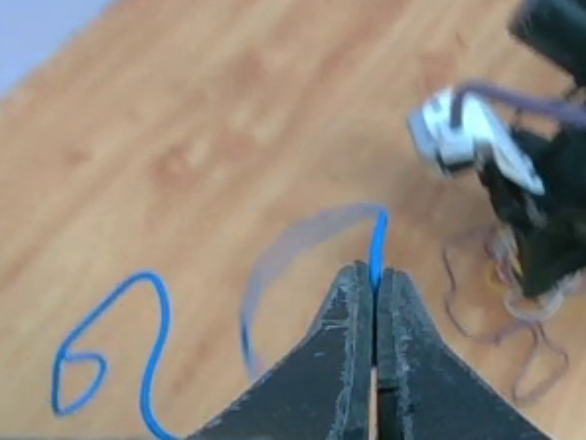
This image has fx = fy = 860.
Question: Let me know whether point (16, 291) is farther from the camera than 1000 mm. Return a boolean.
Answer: false

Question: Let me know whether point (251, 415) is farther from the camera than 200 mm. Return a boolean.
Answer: false

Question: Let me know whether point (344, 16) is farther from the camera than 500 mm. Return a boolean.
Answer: true

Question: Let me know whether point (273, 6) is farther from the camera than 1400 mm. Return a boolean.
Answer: false

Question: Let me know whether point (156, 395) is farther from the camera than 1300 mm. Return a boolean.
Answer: false

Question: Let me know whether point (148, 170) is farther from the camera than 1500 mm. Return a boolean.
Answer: false

